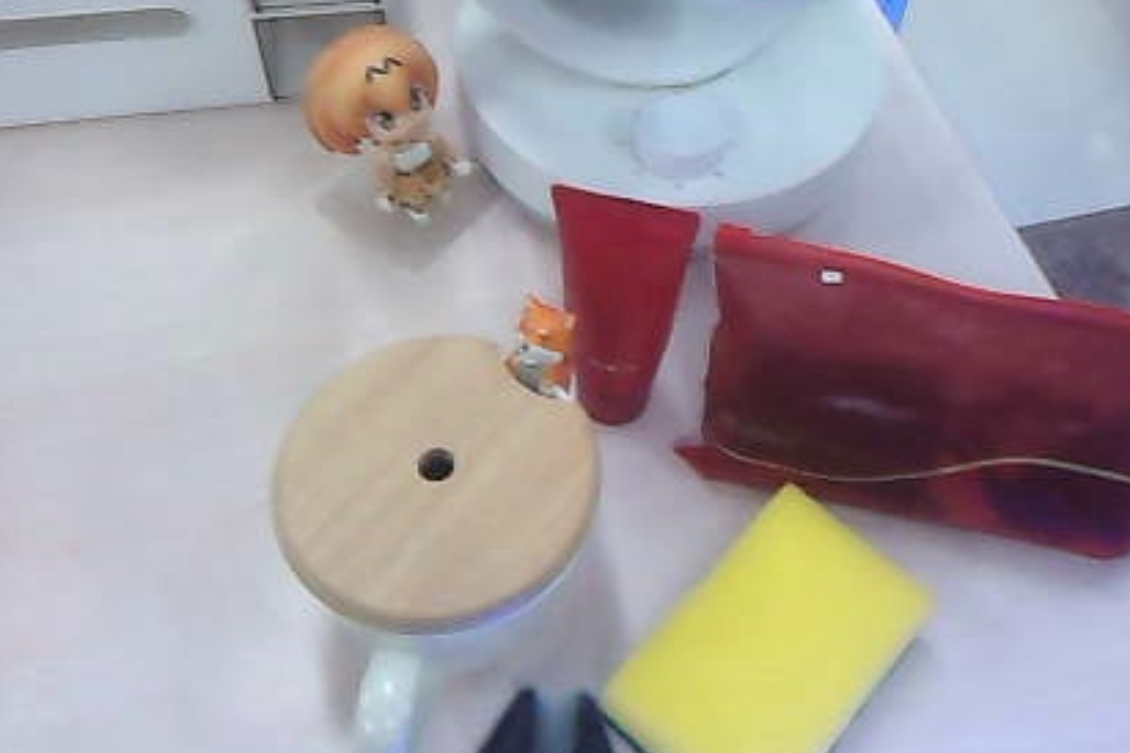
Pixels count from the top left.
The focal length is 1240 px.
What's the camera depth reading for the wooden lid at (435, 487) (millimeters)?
From the viewpoint of this photo, the wooden lid at (435, 487) is 401 mm away.
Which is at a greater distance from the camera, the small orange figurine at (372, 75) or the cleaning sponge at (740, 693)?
Of the small orange figurine at (372, 75) and the cleaning sponge at (740, 693), the one farther from the camera is the small orange figurine.
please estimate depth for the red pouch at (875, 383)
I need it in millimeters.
The photo places the red pouch at (875, 383) at a depth of 468 mm.
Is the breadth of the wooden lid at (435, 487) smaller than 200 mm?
yes
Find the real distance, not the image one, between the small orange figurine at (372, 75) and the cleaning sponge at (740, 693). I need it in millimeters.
The vector from the small orange figurine at (372, 75) to the cleaning sponge at (740, 693) has a length of 272 mm.
